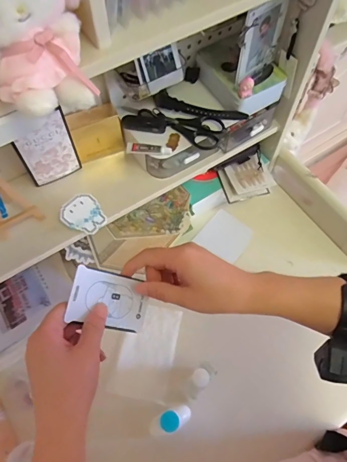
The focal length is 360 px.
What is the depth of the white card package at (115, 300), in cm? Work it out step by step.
Edge pixels: (70, 293), (143, 310)
Physical span ≈ 7.5 cm
Apparent span = √((143 − 70)² + (310 − 293)²) = 75 px
Depth = focal length × physical span ÷ apparent span = 360 × 7.5 ÷ 75 = 36.0 cm
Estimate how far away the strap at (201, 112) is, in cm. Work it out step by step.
Edge pixels: (153, 96), (246, 119)
Physical span ≈ 14.8 cm
Apparent span = √((246 − 153)² + (119 − 96)²) = 96 px
Depth = focal length × physical span ÷ apparent span = 360 × 14.8 ÷ 96 = 55.5 cm
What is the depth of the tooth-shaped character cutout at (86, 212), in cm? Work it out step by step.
Edge pixels: (70, 200), (96, 232)
Physical span ≈ 6.3 cm
Apparent span = √((96 − 70)² + (232 − 200)²) = 41 px
Depth = focal length × physical span ÷ apparent span = 360 × 6.3 ÷ 41 = 55.3 cm
